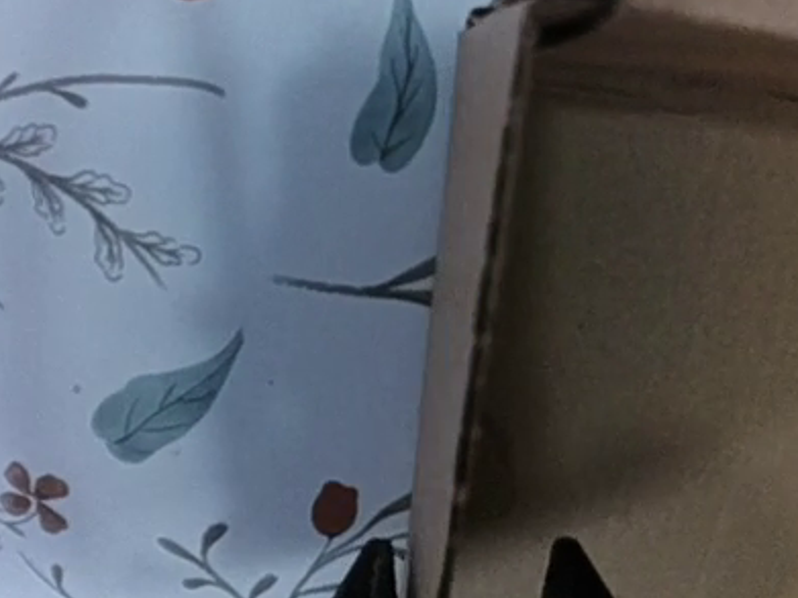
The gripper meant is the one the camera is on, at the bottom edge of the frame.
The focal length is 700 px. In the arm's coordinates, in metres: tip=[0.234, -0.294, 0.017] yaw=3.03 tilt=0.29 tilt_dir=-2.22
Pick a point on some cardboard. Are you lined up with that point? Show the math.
Cardboard: pixel (778, 335)
Spot straight below the gripper: (461, 521)
Error right in the image ≈ 0.054 m
Error up in the image ≈ 0.028 m
Image right, in the arm's axes = (cos(yaw), sin(yaw)) = (cos(3.03), sin(3.03)) = (-0.994, 0.111)
Image up, in the arm's axes = (-sin(yaw), cos(yaw)) = (-0.111, -0.994)
Move = error right × image right + error up × image up = 0.054 × (-0.994, 0.111) + 0.028 × (-0.111, -0.994) = (-0.057, -0.022) m
New position = tip + move = (0.234, -0.294) + (-0.057, -0.022) = (0.177, -0.316) m
Length of the move = √((-0.057)² + (-0.022)²) = 0.061 m
Lined up (within 0.02 m)? 0.061 ≥ 0.02, so no
